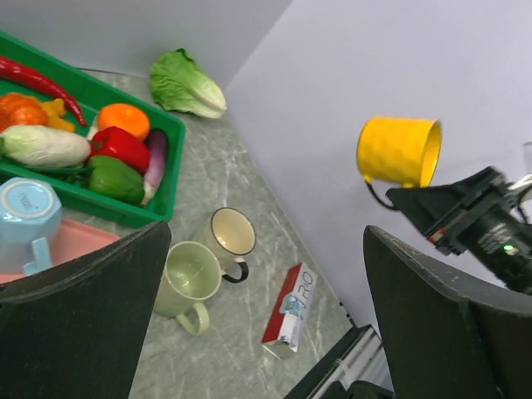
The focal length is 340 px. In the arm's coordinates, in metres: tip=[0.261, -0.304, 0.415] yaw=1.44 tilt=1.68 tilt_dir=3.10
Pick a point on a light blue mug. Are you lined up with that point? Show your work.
Light blue mug: pixel (27, 208)
Where the gripper would land if it went straight down: below the image
Gap right in the image ≈ -0.118 m
Gap up in the image ≈ 0.152 m
Image right, in the arm's axes = (cos(yaw), sin(yaw)) = (cos(1.44), sin(1.44)) = (0.130, 0.991)
Image up, in the arm's axes = (-sin(yaw), cos(yaw)) = (-0.991, 0.130)
Move = gap right * image right + gap up * image up = -0.118 * (0.130, 0.991) + 0.152 * (-0.991, 0.130) = (-0.166, -0.097) m
Goal = tip + move = (0.261, -0.304) + (-0.166, -0.097) = (0.095, -0.401) m
Distance to move = sqrt((-0.166)^2 + (-0.097)^2) = 0.192 m
Lined up (within 0.02 m)? 0.192 >= 0.02, so no
